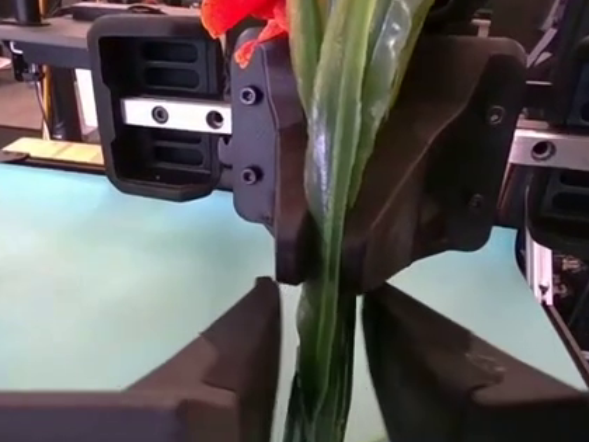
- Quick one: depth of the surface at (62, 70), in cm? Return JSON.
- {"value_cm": 97.5}
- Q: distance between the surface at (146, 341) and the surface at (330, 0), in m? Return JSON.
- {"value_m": 0.379}
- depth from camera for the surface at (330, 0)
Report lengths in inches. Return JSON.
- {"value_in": 3.1}
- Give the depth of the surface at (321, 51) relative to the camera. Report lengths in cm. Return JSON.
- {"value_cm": 7.8}
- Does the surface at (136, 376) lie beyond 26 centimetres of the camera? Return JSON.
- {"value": true}
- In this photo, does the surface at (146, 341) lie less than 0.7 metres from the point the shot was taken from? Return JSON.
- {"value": true}
